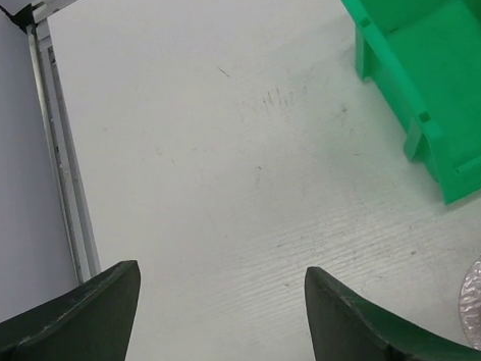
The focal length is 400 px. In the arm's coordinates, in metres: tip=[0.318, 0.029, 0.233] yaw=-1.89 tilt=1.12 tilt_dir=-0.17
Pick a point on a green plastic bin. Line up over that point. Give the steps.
Green plastic bin: pixel (461, 54)
Going straight down, the gripper lands at: (304, 297)
Error right in the picture ≈ 0.144 m
Error up in the picture ≈ 0.210 m
Picture right, in the arm's axes = (cos(yaw), sin(yaw)) = (cos(-1.89), sin(-1.89)) = (-0.314, -0.949)
Picture up, in the arm's axes = (-sin(yaw), cos(yaw)) = (0.949, -0.314)
Move = error right * picture right + error up * picture up = 0.144 * (-0.314, -0.949) + 0.210 * (0.949, -0.314) = (0.154, -0.203) m
Goal = tip + move = (0.318, 0.029) + (0.154, -0.203) = (0.472, -0.174) m
Distance to move = sqrt(0.154^2 + (-0.203)^2) = 0.255 m
Lined up before the move (within 0.02 m)? 0.255 >= 0.02, so no
